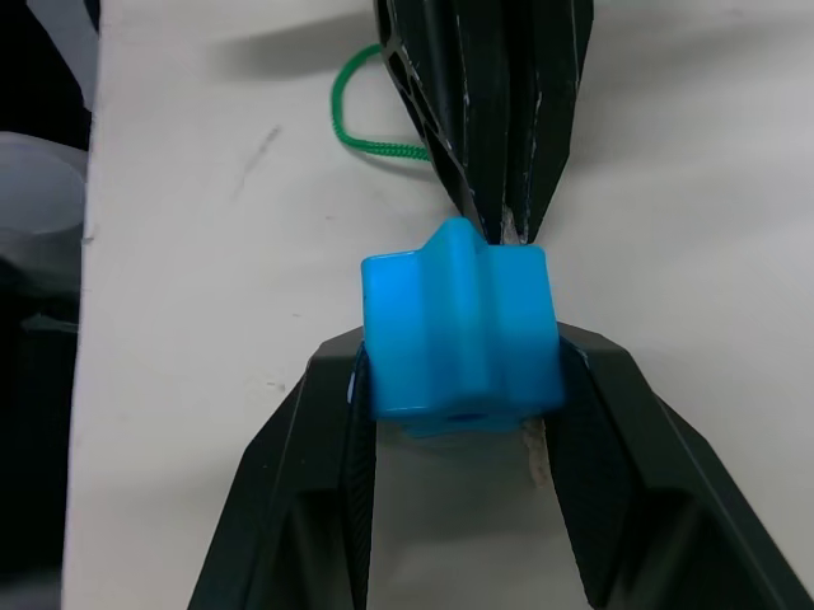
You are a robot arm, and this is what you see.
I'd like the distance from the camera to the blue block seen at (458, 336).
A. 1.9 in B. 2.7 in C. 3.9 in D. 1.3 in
B
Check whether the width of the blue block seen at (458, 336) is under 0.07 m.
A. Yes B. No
A
